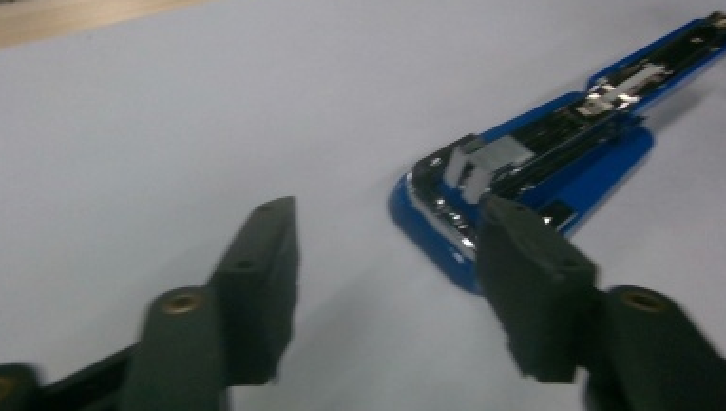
the surface at <441, 101> or the stapler near <554, 147> in front: The stapler near <554, 147>.
the surface at <185, 206> or the surface at <631, 46> in front: The surface at <185, 206>.
the surface at <137, 158> or the surface at <259, 59> in front: The surface at <137, 158>.
the surface at <546, 23> or the surface at <574, 274> in front: The surface at <574, 274>.
line length the surface at <137, 158> to the stapler near <554, 147>: 17 centimeters.
true distance the surface at <259, 59> to the surface at <631, 46>: 25 centimeters.
